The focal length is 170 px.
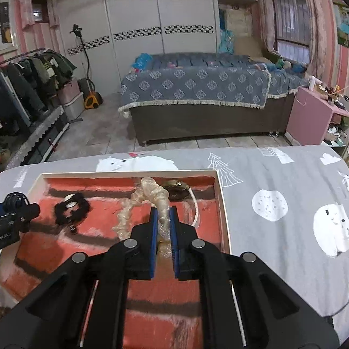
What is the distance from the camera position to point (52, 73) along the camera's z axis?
130.3 cm

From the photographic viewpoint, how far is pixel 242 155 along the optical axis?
0.30m

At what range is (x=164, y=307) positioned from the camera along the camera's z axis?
0.452ft

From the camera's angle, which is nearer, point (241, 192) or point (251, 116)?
point (241, 192)

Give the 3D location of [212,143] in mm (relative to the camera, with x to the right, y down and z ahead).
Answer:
(371, -295, 1566)

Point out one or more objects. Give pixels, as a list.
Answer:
- translucent beige spiral hair tie (151, 193)

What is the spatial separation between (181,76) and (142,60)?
1.42m

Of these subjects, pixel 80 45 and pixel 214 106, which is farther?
pixel 80 45

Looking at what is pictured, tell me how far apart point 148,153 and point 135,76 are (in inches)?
42.02

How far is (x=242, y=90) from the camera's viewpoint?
1.21 metres

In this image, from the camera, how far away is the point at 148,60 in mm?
2097

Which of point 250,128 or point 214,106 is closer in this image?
point 214,106

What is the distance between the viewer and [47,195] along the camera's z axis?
0.838 feet

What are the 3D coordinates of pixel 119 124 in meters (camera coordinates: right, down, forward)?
(-0.699, -0.634, 1.986)

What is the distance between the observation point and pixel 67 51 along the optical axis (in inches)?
81.39

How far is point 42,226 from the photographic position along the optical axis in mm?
207

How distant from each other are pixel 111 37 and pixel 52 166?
3196 mm

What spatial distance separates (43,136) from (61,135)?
42.0 cm
